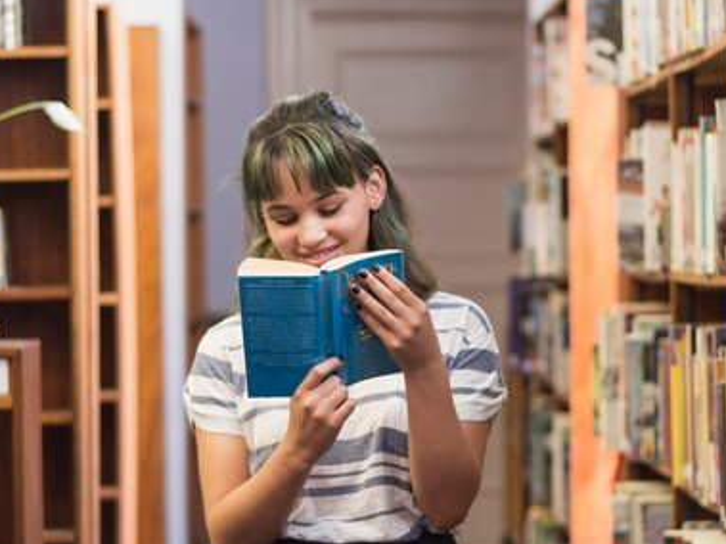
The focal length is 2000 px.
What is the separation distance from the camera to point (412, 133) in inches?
348

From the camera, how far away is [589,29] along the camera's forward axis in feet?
14.8

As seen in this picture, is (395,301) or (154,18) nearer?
(395,301)

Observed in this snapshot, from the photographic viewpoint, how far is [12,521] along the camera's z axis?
4.38 metres

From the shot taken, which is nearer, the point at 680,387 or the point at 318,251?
the point at 318,251

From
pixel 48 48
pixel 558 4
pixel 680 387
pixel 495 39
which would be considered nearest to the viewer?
pixel 680 387

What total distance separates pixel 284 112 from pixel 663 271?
176 centimetres

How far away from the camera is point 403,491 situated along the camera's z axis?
7.67ft

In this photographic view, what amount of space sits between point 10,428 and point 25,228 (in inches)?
38.7

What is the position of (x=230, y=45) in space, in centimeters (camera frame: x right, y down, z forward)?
(-59, -101, 886)

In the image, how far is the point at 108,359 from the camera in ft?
18.7

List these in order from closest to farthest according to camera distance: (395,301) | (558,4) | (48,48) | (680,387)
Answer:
(395,301), (680,387), (48,48), (558,4)

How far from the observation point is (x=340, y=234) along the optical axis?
7.76 feet

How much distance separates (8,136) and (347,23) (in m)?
3.87

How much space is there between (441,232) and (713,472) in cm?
548

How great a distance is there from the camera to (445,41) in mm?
8807

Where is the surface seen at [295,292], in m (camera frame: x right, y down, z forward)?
(-0.08, 0.02, 2.26)

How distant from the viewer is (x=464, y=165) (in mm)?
8811

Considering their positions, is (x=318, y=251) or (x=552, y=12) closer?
(x=318, y=251)

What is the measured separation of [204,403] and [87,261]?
8.57 feet

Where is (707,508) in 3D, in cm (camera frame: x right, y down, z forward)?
(64, 44, 372)

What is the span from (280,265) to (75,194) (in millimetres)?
2730

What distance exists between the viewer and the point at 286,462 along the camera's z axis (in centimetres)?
226
